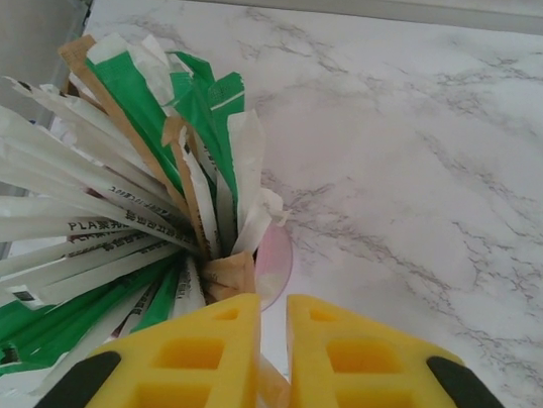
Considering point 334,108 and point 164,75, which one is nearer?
point 164,75

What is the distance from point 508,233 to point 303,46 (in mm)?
247

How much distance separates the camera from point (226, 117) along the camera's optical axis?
13.6 cm

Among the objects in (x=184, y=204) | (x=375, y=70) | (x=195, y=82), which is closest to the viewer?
(x=195, y=82)

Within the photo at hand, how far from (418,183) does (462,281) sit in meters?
0.087

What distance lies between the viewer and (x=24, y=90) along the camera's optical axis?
155 mm

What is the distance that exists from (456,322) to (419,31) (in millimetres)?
261

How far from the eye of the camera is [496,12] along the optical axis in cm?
36.1

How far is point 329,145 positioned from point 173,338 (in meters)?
0.303

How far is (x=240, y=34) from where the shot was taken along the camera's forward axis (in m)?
0.391

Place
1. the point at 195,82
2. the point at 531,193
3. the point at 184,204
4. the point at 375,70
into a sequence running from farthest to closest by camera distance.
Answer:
1. the point at 375,70
2. the point at 531,193
3. the point at 184,204
4. the point at 195,82

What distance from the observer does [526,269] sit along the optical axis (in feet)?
1.028

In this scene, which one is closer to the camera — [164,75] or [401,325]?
[164,75]

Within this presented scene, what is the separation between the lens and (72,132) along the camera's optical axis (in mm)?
171

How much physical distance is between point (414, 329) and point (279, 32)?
0.298 m

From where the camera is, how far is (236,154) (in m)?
0.139

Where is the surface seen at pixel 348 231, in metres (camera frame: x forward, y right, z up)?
(0.338, 0.066, -0.023)

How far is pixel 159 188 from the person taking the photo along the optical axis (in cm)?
22.0

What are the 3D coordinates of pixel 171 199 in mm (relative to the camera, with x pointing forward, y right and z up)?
(229, -58, 3)

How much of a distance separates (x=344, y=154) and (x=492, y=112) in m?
0.133

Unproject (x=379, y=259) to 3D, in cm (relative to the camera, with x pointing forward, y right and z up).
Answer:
(33.1, 9.0, -4.6)

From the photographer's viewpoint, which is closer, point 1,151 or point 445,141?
point 1,151

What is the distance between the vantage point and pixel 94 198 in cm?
19.5
